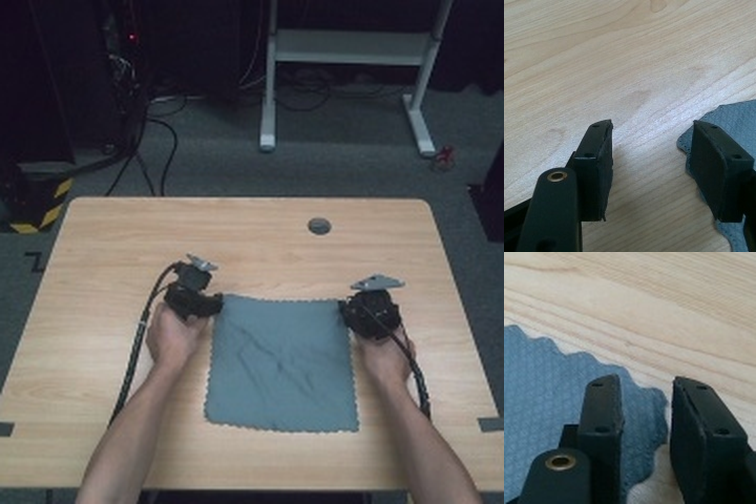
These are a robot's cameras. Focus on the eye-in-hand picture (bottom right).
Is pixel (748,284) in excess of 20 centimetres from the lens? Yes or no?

no

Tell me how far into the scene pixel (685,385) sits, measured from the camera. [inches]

around 3.8 inches

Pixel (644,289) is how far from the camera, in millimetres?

around 148 millimetres

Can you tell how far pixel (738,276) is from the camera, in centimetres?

around 15.8 centimetres

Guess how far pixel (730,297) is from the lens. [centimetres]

around 15.0 centimetres

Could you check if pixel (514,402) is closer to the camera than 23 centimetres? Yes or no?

yes

